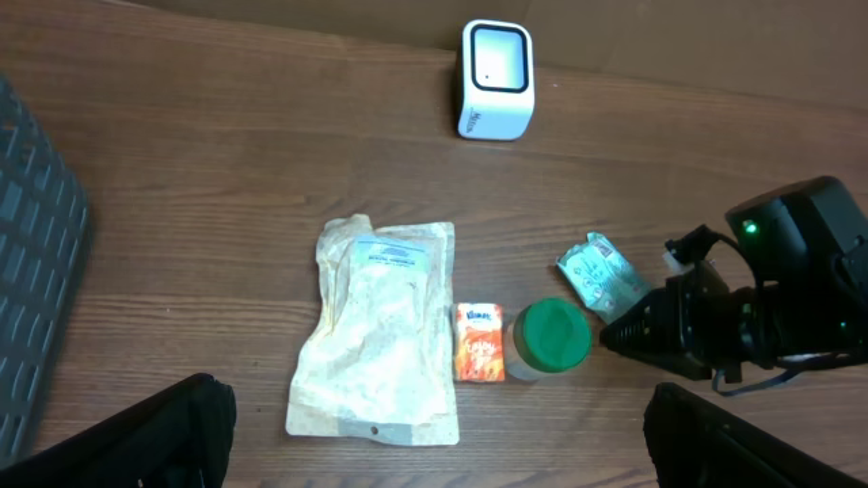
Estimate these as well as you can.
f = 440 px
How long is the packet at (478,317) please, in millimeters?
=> 75 millimeters.
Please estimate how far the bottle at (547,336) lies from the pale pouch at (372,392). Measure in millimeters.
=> 166 millimeters.
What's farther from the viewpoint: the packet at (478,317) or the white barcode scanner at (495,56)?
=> The white barcode scanner.
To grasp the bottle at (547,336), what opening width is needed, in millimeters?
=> 80 millimeters.
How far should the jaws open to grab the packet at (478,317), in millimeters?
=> 47 millimeters.
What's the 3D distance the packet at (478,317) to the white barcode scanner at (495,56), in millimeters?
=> 314 millimeters.
